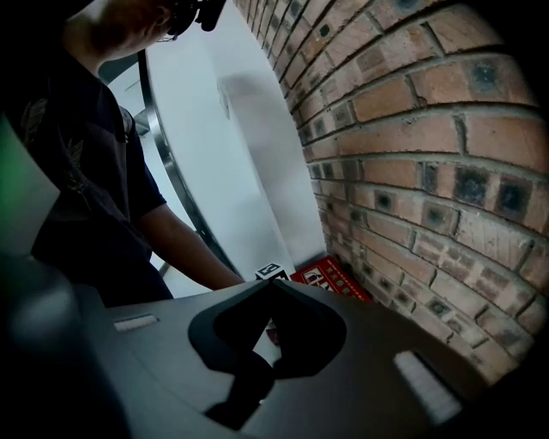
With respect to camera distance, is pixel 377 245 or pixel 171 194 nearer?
pixel 377 245

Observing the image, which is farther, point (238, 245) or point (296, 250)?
point (238, 245)

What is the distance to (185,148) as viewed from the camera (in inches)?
18.90

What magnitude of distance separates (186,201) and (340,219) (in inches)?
25.66

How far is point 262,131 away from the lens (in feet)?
1.261

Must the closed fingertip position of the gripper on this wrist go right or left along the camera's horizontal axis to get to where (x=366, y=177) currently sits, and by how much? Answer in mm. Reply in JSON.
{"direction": "right", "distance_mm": 204}

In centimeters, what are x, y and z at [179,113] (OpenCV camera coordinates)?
(-42.5, -47.2, 41.5)

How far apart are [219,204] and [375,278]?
681 millimetres

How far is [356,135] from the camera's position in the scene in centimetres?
20.7

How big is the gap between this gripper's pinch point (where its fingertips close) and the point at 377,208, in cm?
27.5

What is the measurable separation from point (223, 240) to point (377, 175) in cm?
68.3

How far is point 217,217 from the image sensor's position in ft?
2.009

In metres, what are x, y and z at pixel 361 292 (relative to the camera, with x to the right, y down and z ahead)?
(0.278, 0.239, 0.326)

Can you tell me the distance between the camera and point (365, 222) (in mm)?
285

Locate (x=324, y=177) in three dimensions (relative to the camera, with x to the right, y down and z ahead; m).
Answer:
(0.161, -0.123, 0.379)

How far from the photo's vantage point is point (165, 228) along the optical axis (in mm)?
221

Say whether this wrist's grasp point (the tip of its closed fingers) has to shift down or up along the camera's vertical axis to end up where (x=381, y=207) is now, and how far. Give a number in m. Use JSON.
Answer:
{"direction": "up", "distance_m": 0.072}

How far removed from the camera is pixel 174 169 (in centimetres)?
48.3

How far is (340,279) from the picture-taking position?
0.404m

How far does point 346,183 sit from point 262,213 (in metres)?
0.436

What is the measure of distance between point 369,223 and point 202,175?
0.654m

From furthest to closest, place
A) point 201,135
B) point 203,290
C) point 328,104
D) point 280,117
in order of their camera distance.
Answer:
point 203,290 > point 201,135 > point 280,117 > point 328,104

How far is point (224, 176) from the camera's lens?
0.560m

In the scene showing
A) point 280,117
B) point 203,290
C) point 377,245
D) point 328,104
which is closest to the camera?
point 328,104

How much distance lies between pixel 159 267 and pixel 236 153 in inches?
116.87

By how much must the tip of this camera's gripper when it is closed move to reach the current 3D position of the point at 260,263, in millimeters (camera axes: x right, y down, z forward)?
(-71, 229, 648)
